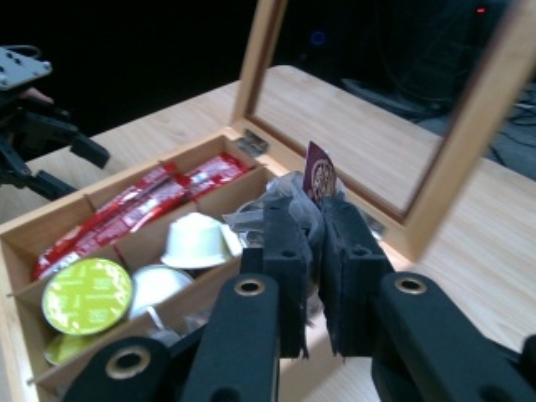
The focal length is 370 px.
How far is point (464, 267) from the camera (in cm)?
31.8
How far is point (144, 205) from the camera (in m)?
0.306
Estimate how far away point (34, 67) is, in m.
0.318
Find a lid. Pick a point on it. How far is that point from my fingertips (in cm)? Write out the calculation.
Where the fingertips would meet: pixel (304, 222), depth ≈ 11.2 cm
Lid: pixel (87, 295), depth ≈ 23.9 cm
Ahead = object depth - fingertip depth = 23.9 - 11.2 = 12.7 cm
Right of the fingertips ≈ -13.3 cm
Down from the fingertips ≈ 5.6 cm
Distance = sqrt(ahead^2 + right^2 + down^2) = sqrt(12.7^2 + (-13.3)^2 + 5.6^2) = 19.2 cm
